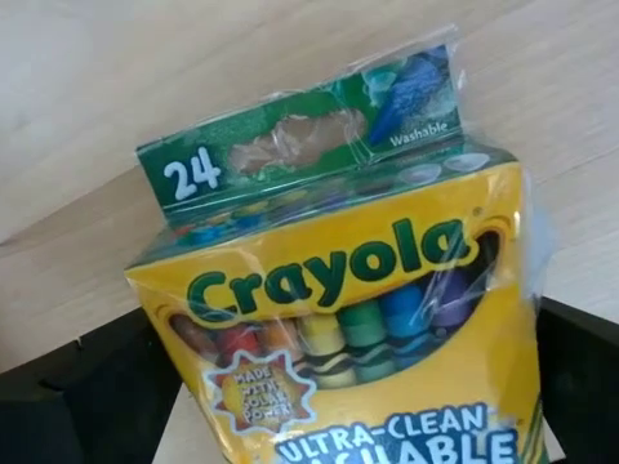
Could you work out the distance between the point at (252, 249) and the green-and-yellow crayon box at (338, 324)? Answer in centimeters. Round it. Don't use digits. two centimetres
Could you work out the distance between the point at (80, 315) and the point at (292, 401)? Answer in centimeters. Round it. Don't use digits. seven centimetres
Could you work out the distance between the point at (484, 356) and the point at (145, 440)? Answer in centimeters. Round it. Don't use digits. seven centimetres
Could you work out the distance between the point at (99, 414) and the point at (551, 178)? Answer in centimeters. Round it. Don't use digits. eleven centimetres
